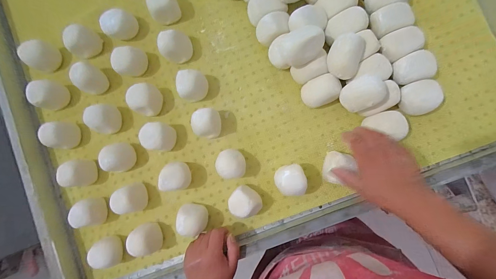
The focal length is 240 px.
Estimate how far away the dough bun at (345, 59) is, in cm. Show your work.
Edges: (353, 32), (337, 78)
True span ≈ 8.7 cm
Span in pixels = √((353 - 337)² + (78 - 32)²) = 49 px
Distance from the camera = focal length · true span / span in pixels = 240 · 8.7 / 49 = 42.6 cm
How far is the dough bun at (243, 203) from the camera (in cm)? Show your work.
Edges: (227, 201), (262, 201)
True span ≈ 6.8 cm
Span in pixels = 262 - 227 = 35 px
Distance from the camera = focal length · true span / span in pixels = 240 · 6.8 / 35 = 46.6 cm
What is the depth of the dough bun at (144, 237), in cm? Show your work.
Edges: (125, 240), (163, 240)
True span ≈ 7.2 cm
Span in pixels = 163 - 125 = 38 px
Distance from the camera = focal length · true span / span in pixels = 240 · 7.2 / 38 = 45.5 cm
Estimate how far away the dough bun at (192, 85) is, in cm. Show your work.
Edges: (175, 85), (208, 85)
True span ≈ 6.8 cm
Span in pixels = 208 - 175 = 33 px
Distance from the camera = focal length · true span / span in pixels = 240 · 6.8 / 33 = 49.5 cm
